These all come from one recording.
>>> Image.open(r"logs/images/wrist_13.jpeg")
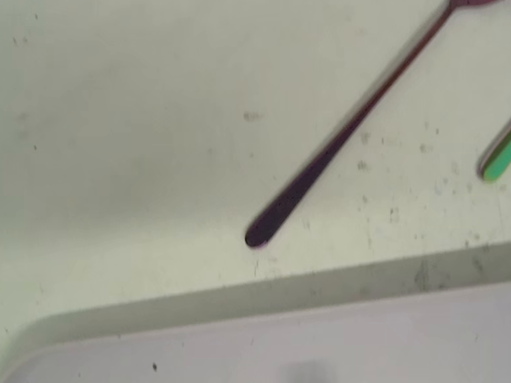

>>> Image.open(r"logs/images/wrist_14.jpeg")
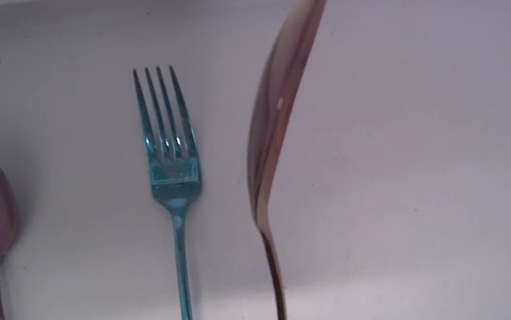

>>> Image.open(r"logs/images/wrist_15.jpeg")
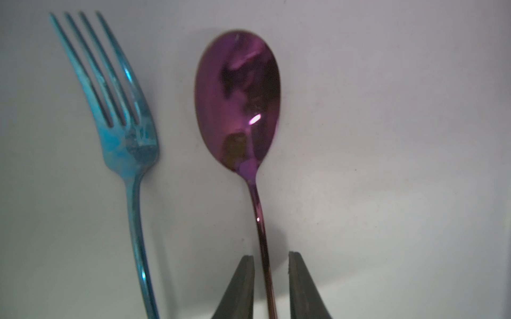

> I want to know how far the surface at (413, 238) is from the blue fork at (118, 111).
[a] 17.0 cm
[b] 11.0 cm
[a] 17.0 cm
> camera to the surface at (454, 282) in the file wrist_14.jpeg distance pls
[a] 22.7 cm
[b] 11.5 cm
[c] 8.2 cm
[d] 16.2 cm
[d] 16.2 cm
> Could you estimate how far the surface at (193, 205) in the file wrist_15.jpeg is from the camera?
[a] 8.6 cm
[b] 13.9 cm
[a] 8.6 cm
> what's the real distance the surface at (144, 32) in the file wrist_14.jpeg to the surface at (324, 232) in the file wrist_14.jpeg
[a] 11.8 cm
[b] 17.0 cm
[a] 11.8 cm
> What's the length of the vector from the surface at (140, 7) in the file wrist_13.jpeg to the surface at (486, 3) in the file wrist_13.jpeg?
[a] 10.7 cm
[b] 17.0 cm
[b] 17.0 cm
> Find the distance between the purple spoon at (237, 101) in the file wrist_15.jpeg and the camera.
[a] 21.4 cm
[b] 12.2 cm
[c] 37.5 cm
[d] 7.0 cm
[d] 7.0 cm
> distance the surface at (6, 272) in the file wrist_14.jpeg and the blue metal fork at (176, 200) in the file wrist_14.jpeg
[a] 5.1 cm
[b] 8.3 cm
[b] 8.3 cm
